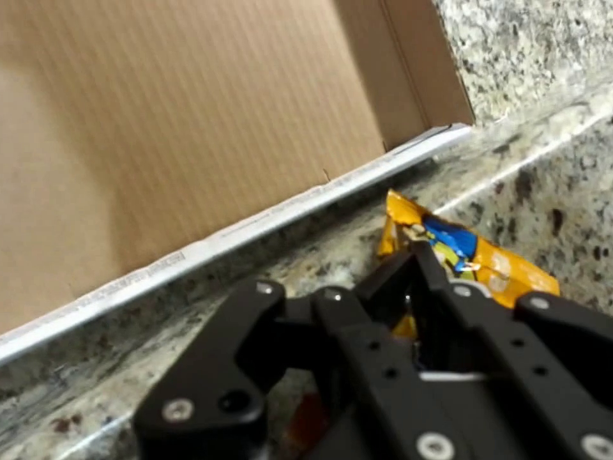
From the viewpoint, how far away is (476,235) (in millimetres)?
172

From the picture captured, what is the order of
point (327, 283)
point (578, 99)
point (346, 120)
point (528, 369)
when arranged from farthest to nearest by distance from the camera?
point (346, 120)
point (578, 99)
point (327, 283)
point (528, 369)

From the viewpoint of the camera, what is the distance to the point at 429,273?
5.67 inches

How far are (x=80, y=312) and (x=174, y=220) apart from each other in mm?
65

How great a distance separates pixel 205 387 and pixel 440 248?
10.1 centimetres

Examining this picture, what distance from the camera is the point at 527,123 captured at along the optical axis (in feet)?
0.75

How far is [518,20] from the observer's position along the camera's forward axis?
323 millimetres

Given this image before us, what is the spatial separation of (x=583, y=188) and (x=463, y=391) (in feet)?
0.48

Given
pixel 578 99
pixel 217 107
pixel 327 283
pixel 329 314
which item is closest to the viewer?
pixel 329 314

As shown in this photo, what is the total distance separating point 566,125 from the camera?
19.9 centimetres

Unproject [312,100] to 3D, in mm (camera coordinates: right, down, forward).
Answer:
(4, -77, 278)

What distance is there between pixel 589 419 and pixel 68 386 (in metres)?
0.23

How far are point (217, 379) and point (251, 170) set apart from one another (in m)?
0.18

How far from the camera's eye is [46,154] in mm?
235

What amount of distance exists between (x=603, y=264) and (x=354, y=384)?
0.537 feet

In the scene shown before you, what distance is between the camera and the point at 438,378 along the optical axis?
88 millimetres

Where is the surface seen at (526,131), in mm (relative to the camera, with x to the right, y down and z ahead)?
(99, -44, 207)

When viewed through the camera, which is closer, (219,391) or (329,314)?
(219,391)

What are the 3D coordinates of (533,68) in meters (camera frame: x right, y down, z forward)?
(0.161, -0.115, 0.327)

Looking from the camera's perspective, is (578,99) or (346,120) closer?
(578,99)

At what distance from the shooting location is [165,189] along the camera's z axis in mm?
254

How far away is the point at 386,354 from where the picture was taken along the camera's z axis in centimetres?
9.5
